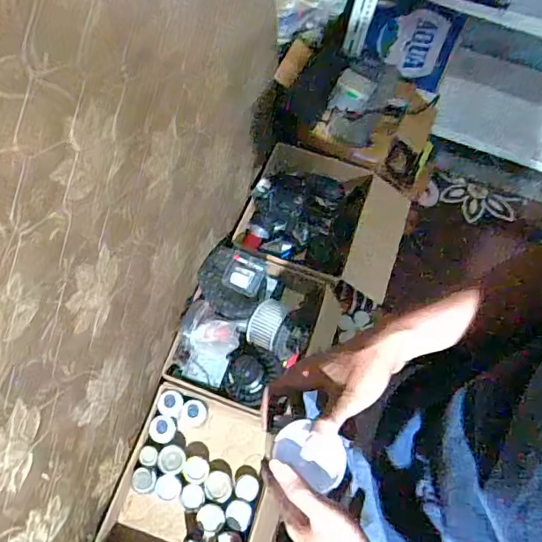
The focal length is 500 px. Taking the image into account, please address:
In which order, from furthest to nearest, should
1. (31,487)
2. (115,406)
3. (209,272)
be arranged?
(209,272), (115,406), (31,487)

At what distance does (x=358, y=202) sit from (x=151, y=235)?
83.4cm

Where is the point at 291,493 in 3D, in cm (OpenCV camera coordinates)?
(1.6, 18.7, 42.2)

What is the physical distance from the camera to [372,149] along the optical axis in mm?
1551

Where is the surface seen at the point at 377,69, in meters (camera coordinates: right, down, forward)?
(0.338, -0.650, 1.613)

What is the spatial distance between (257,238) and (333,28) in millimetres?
670

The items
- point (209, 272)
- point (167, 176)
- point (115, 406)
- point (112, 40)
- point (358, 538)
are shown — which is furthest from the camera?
point (209, 272)

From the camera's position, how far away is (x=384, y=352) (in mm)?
461

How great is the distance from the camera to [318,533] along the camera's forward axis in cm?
41.7

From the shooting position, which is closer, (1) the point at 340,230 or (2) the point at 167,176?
(2) the point at 167,176

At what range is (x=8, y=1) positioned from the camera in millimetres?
510

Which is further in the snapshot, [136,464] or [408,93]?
[408,93]

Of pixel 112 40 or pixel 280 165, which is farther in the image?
pixel 280 165

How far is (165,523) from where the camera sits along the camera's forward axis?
1256 mm

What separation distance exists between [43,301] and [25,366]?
0.350ft

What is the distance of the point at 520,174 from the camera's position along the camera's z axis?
170.7cm

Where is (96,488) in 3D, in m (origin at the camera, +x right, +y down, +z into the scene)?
(-0.409, 0.506, 1.137)

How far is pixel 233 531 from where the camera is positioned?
3.997 ft

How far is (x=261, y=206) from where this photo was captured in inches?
60.09

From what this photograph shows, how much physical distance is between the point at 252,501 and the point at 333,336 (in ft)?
1.712

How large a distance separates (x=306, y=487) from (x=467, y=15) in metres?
1.363

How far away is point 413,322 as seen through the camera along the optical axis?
0.464m

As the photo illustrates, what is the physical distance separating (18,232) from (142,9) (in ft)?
1.383
